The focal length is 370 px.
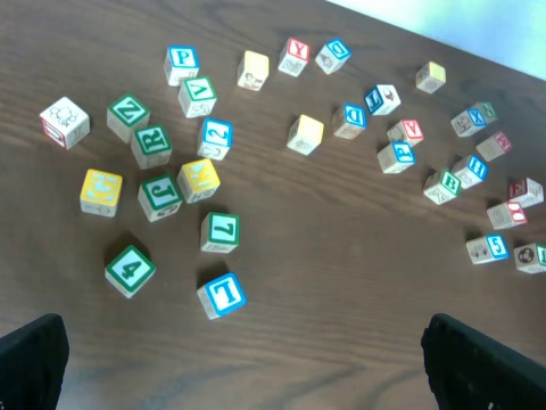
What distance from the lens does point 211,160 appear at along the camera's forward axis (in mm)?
401

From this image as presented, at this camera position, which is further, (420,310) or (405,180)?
(405,180)

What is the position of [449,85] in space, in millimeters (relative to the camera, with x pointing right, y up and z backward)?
(290, 197, -632)

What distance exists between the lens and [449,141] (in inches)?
22.75

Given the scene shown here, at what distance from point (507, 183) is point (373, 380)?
39.4 centimetres

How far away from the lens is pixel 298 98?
0.49 meters

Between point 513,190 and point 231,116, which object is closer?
point 231,116

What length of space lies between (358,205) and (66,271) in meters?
0.33

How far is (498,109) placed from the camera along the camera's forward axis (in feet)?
2.18

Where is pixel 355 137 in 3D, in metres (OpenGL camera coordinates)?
(0.107, 0.089, -0.495)

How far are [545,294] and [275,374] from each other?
41.9 cm

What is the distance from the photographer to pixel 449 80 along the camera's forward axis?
639 mm

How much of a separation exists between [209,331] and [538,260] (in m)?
0.44

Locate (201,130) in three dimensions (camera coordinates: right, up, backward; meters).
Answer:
(-0.075, 0.078, -0.380)

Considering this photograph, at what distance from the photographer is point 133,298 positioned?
319 mm

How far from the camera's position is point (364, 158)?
1.621 ft

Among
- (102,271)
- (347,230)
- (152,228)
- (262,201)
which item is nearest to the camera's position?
(102,271)

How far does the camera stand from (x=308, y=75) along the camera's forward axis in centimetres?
51.0

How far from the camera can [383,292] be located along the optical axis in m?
0.43

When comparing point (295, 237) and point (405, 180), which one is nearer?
point (295, 237)

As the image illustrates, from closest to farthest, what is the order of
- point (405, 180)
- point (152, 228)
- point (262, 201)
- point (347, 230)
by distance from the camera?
point (152, 228), point (262, 201), point (347, 230), point (405, 180)

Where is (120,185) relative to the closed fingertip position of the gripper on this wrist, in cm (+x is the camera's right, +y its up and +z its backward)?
(-12.8, 5.2, -22.5)

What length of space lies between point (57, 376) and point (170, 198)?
0.26 m

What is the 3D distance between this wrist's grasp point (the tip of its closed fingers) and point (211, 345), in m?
0.26

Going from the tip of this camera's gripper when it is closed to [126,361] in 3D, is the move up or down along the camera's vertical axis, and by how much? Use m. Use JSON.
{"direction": "down", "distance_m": 0.097}

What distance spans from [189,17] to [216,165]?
0.21 metres

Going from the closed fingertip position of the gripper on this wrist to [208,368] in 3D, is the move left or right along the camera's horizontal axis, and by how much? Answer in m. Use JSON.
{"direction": "left", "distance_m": 0.049}
